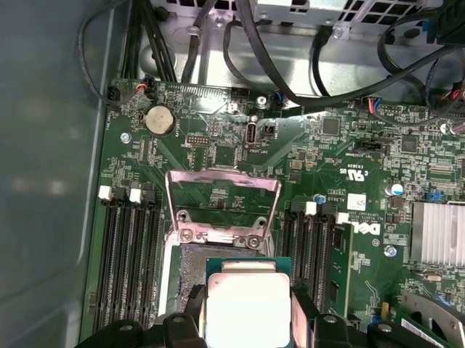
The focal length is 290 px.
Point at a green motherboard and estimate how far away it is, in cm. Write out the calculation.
Pixel: (339, 159)
Edges: (96, 210), (413, 210)
Apparent size = 413 - 96 = 317 px
Physical size ≈ 22.5 cm
Depth = focal length · physical size / apparent size = 290 · 22.5 / 317 = 20.6 cm
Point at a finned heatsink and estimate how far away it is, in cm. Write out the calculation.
Pixel: (438, 228)
Edges: (437, 264), (440, 204)
Apparent size = √((440 - 437)² + (264 - 204)²) = 60 px
Physical size ≈ 4.0 cm
Depth = focal length · physical size / apparent size = 290 · 4.0 / 60 = 19.3 cm
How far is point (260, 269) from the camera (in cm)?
15.1
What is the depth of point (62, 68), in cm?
15.4
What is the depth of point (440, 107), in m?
0.202
